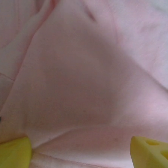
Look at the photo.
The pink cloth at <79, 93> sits 34 mm from the gripper's fingertips.
